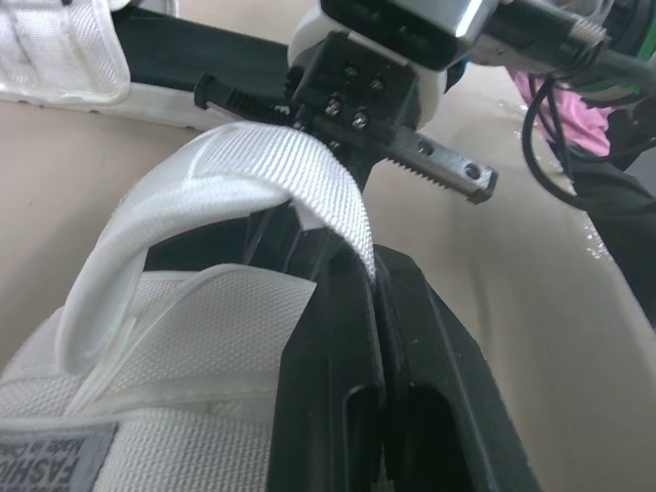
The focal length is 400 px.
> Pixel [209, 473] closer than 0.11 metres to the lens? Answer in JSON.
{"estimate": true}
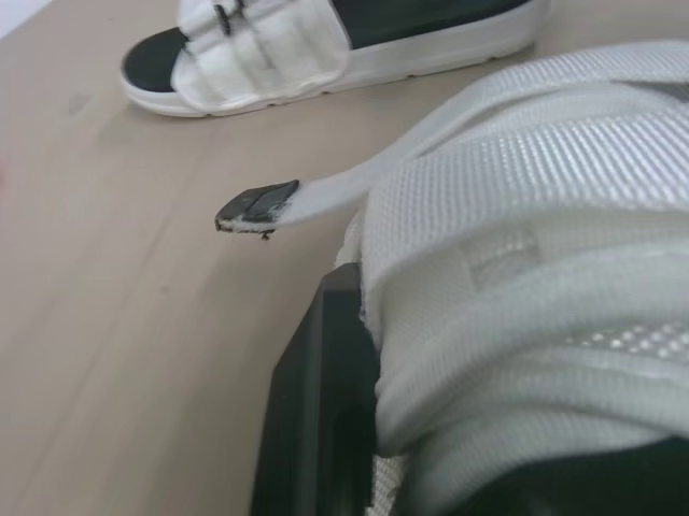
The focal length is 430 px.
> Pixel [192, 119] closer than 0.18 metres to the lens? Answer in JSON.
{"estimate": false}
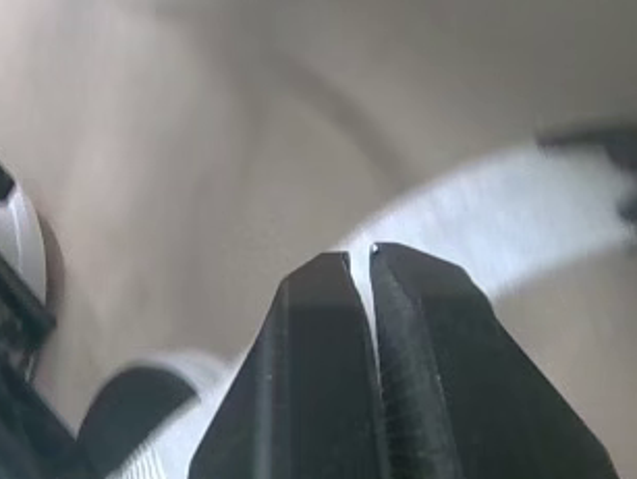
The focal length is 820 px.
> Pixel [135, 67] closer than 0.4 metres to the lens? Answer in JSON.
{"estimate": true}
